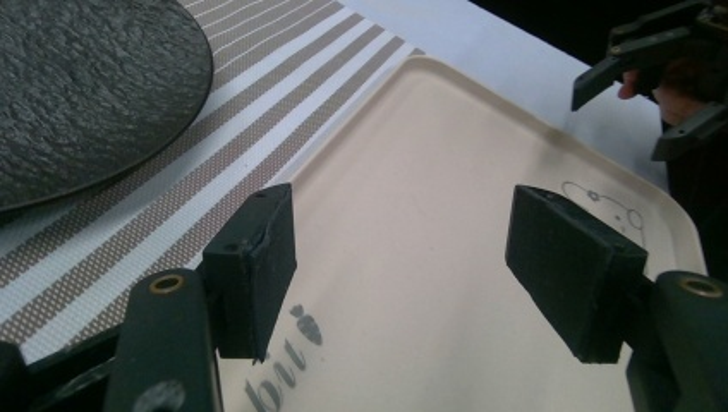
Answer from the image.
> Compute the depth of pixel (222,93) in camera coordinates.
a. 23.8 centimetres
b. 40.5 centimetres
a
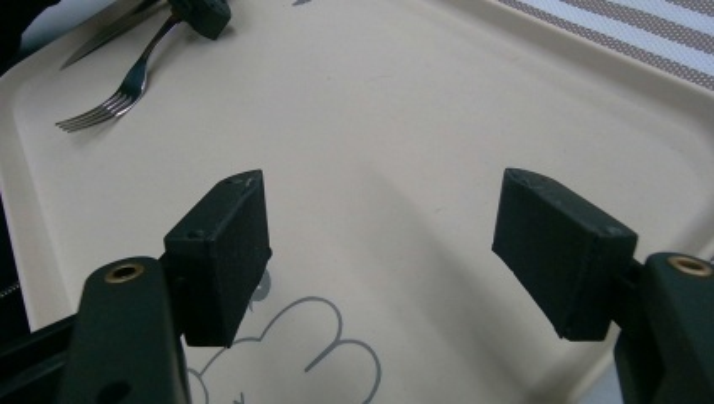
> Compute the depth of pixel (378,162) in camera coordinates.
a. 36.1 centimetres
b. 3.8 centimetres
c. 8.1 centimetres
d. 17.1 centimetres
d
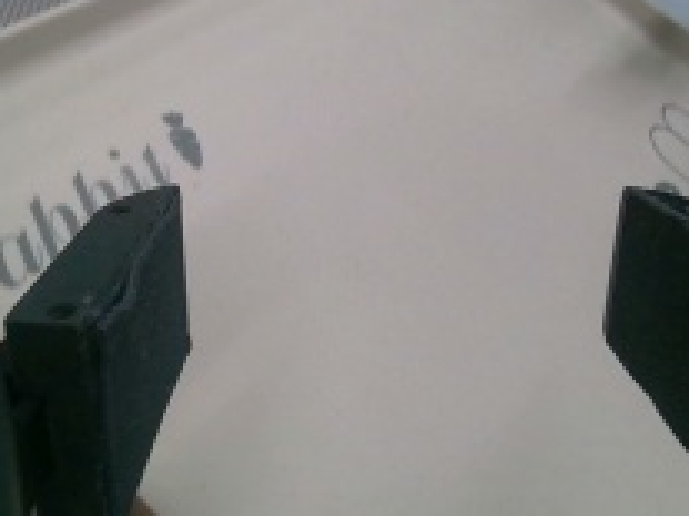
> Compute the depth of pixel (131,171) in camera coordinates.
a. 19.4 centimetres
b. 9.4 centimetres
a
